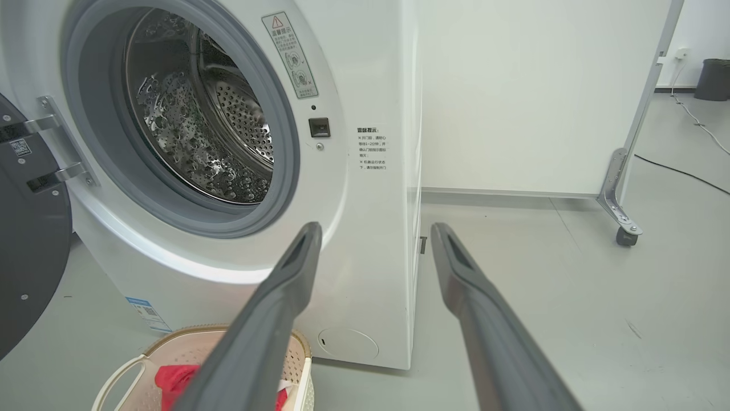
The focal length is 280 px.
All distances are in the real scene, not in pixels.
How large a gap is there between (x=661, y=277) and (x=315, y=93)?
2.992 feet

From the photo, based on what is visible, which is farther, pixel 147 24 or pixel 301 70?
pixel 147 24

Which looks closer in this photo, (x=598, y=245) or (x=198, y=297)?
(x=198, y=297)

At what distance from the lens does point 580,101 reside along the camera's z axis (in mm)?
738

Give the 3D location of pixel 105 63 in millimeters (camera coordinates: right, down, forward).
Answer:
(-347, -189, 359)

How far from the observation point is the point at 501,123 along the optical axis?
0.818 m

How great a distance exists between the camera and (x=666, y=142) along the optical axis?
4.408ft

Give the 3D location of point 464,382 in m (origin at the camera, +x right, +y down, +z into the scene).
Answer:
(0.179, 0.319, 0.497)

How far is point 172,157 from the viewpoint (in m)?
0.519

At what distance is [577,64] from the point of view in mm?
692

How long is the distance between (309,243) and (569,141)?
3.137ft

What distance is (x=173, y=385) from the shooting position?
0.327 m

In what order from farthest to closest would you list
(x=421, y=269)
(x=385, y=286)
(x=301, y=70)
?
(x=421, y=269), (x=385, y=286), (x=301, y=70)

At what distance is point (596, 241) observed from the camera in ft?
2.599

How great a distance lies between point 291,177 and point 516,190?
0.834m

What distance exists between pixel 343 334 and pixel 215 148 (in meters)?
0.533

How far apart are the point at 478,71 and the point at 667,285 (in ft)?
2.298

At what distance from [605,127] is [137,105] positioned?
3.560ft

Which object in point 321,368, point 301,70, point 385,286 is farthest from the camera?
point 321,368

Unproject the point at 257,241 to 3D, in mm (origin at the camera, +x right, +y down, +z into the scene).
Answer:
(-160, 56, 420)

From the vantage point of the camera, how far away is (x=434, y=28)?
0.723 meters

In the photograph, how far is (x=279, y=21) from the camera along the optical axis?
0.837ft

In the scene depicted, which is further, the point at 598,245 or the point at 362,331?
the point at 598,245
